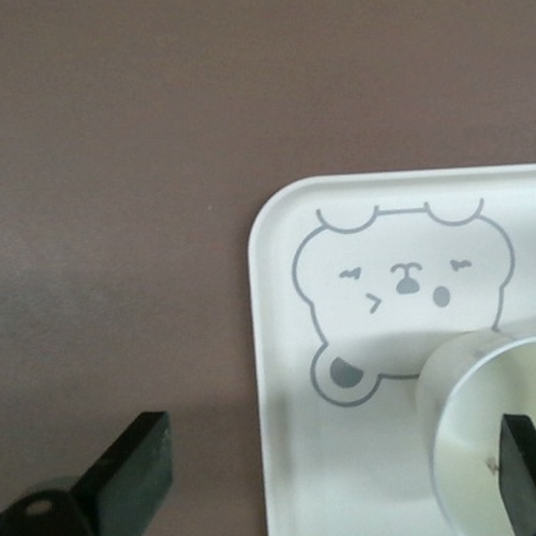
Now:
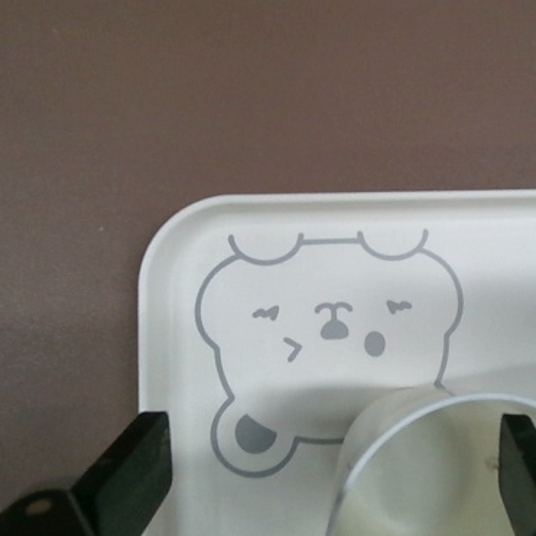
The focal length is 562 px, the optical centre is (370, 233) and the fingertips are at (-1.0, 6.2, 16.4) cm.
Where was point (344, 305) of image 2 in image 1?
[415, 265]
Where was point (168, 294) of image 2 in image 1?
[270, 260]
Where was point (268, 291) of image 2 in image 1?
[351, 255]
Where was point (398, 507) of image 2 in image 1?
[465, 429]
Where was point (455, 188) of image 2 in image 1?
[506, 161]
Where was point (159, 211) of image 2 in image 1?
[258, 192]
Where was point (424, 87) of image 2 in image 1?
[475, 72]
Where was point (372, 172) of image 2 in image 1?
[433, 150]
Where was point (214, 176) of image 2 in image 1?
[301, 160]
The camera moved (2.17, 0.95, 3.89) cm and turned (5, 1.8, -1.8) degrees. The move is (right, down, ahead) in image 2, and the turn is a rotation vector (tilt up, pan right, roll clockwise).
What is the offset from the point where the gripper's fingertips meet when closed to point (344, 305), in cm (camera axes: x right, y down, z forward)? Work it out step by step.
In image 1: (415, 265)
Lens distortion: small
With the camera's turn undone = (415, 265) rotated by (-5, -1.8, 1.8) degrees = (396, 316)
Disparity in x = 396 − 344 = 52 px
Pixels from centre = 396 − 370 = 26 px
Depth = (focal length × move right − pixels from centre × move ahead) / disparity = (562 × 2.17 − 26 × 3.89) / 52 = (1219.54 − 101.14) / 52 = 1118.4 / 52 = 21.5 cm
Right of the camera = (x − centre x) × depth / focal length = (344 − 370) × 21.5 / 562 = -1.0 cm
Down from the camera = (y − centre y) × depth / focal length = (305 − 233) × 21.5 / 562 = 2.8 cm
From the fingertips = (right, down, depth) − fingertips = (-1.0, 2.8, 21.5) − (-1.0, 6.2, 16.4) = (0.0, -3.4, 5.1) cm
Between the fingers? no
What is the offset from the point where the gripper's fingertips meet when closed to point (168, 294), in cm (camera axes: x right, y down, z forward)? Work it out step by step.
In image 1: (270, 260)
Lens distortion: small
With the camera's turn undone = (270, 260) rotated by (-5, -1.8, 1.8) degrees = (249, 306)
Disparity in x = 249 − 168 = 81 px
Pixels from centre = 249 − 370 = -121 px
Depth = (focal length × move right − pixels from centre × move ahead) / disparity = (562 × 2.17 − (-121) × 3.89) / 81 = (1219.54 − (-470.69)) / 81 = 1690.23 / 81 = 20.9 cm
Right of the camera = (x − centre x) × depth / focal length = (168 − 370) × 20.9 / 562 = -7.5 cm
Down from the camera = (y − centre y) × depth / focal length = (294 − 233) × 20.9 / 562 = 2.3 cm
From the fingertips = (right, down, depth) − fingertips = (-7.5, 2.3, 20.9) − (-1.0, 6.2, 16.4) = (-6.5, -3.9, 4.5) cm
Between the fingers? no
